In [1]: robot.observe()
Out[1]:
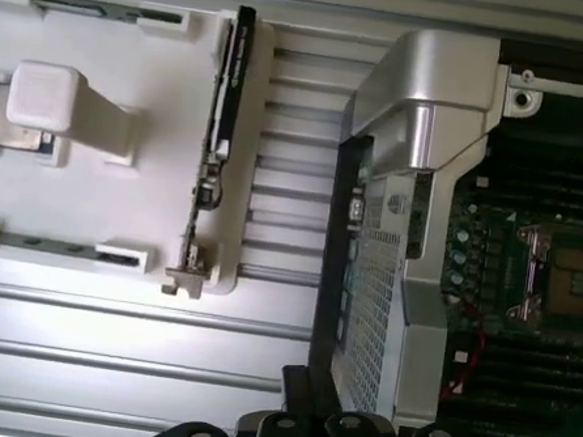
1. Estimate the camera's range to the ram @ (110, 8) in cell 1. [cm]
Its depth is about 33.7 centimeters.
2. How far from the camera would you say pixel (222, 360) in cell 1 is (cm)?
I'd say 37.3 centimeters.
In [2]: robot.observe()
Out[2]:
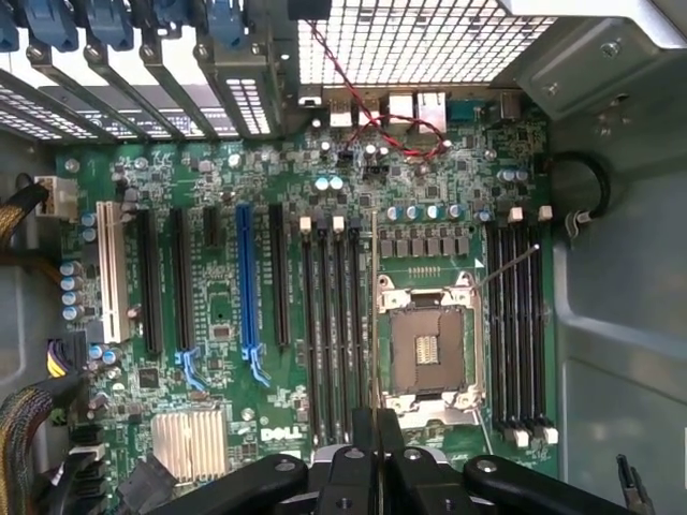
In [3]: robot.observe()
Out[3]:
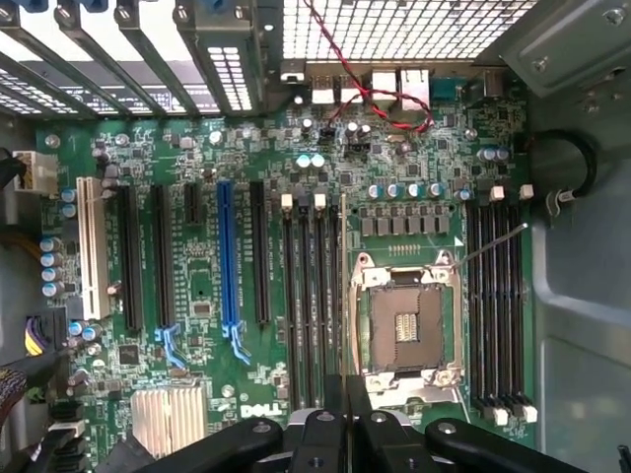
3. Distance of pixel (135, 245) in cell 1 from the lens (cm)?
36.1 centimeters or so.
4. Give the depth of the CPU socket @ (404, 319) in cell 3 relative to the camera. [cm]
26.4 centimeters, roughly.
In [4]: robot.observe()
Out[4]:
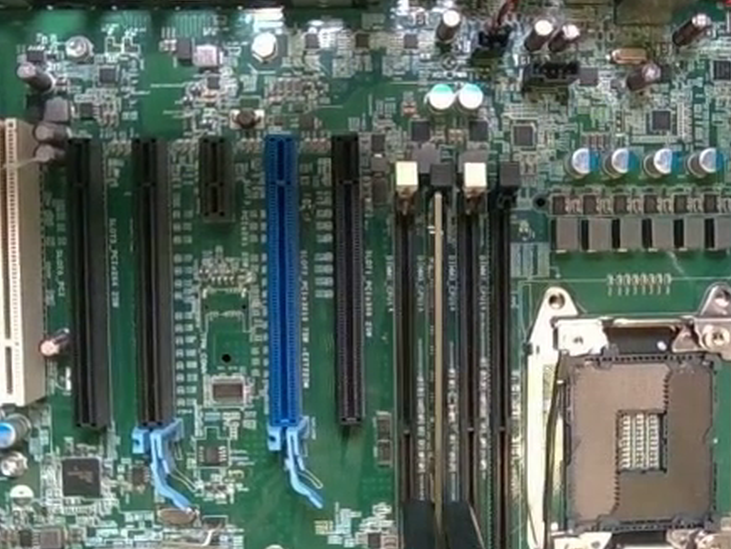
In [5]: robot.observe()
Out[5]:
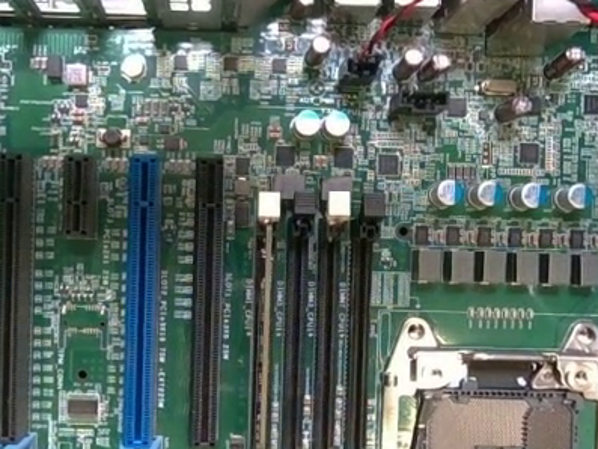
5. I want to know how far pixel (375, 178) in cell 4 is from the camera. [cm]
About 21.5 centimeters from the camera.
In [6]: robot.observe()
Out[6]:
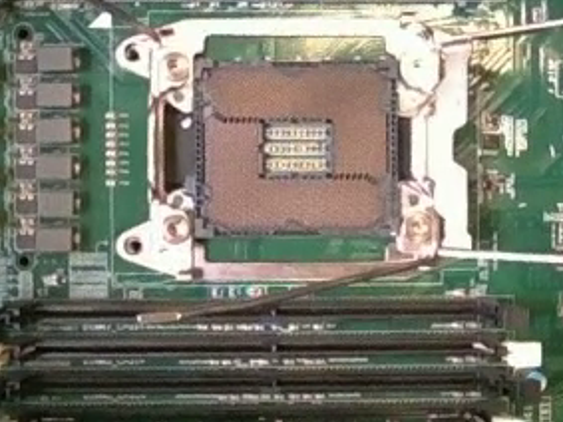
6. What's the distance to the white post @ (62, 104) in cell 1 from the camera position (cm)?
It's roughly 21.7 centimeters from the lens.
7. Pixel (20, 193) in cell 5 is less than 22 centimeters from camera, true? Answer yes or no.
yes
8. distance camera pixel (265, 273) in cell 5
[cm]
About 18.5 centimeters.
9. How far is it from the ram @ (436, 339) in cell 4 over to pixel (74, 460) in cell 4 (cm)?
I'd say 12.3 centimeters.
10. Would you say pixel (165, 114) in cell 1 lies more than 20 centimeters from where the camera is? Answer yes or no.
yes
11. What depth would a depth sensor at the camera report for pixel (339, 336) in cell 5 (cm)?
About 19.4 centimeters.
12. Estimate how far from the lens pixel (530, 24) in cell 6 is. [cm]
Around 23.1 centimeters.
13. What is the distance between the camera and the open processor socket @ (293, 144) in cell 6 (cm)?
I'd estimate 23.0 centimeters.
